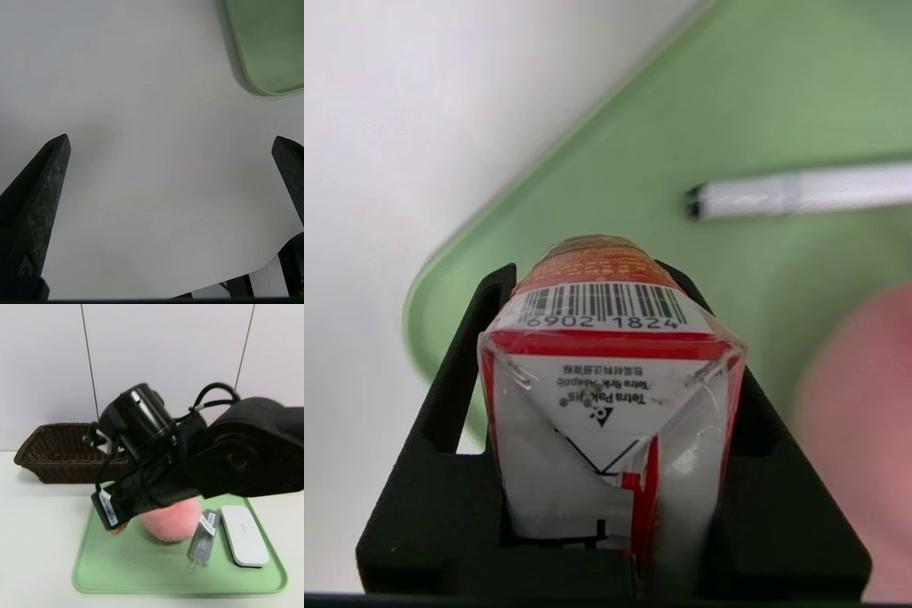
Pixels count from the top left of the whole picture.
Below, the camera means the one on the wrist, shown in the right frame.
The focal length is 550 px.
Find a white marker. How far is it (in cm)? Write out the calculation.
Location: (873, 188)
Endpoints: (876, 163), (880, 207)
Size in the image = sqrt((880 - 876)^2 + (207 - 163)^2) = 44 px
True size ≈ 1.6 cm
Depth = focal length * true size / size in the image = 550 * 1.6 / 44 = 20.0 cm
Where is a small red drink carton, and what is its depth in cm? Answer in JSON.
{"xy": [609, 372], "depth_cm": 6.2}
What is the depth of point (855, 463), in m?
0.15
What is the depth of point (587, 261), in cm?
9.2
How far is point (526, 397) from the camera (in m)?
0.07
